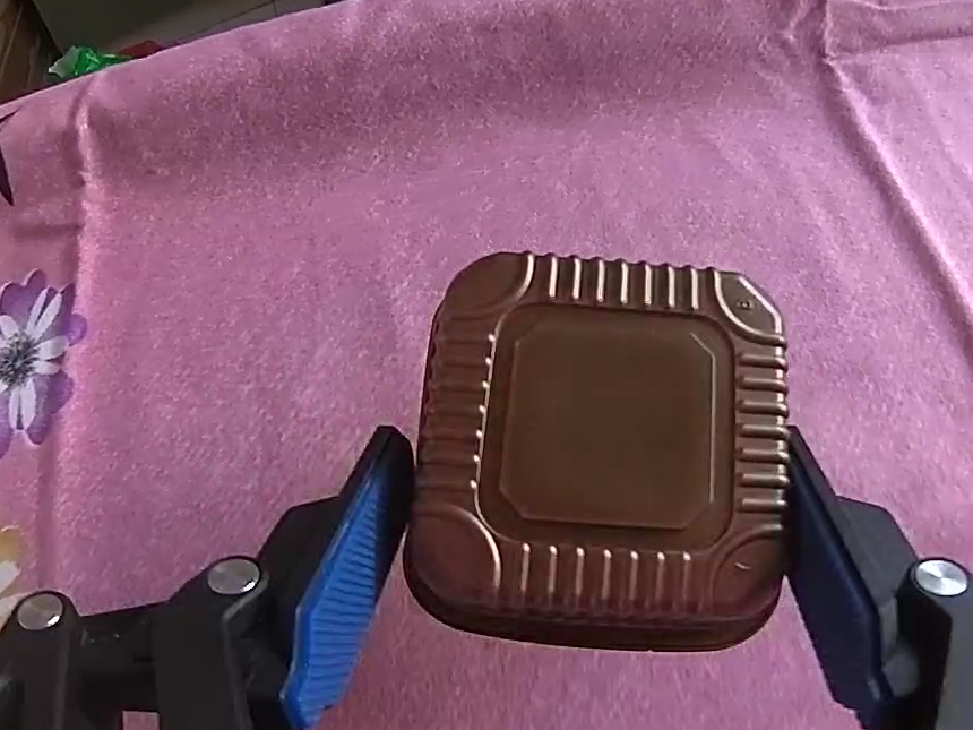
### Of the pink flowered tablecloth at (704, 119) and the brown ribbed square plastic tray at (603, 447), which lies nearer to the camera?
the brown ribbed square plastic tray

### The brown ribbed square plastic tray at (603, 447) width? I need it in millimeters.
57mm

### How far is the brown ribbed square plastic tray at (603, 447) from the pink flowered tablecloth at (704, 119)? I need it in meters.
0.147m

